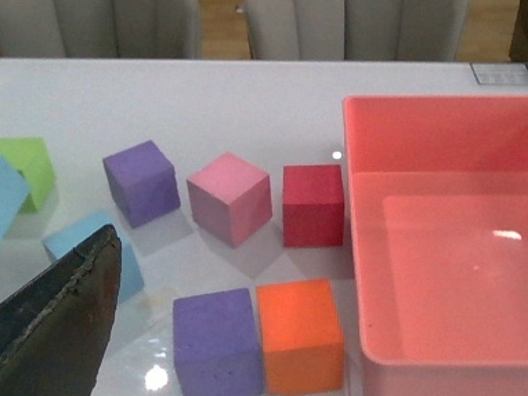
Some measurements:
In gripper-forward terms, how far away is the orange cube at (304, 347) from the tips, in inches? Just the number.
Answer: 7.5
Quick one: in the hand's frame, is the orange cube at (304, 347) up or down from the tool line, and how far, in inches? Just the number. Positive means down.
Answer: 10.6
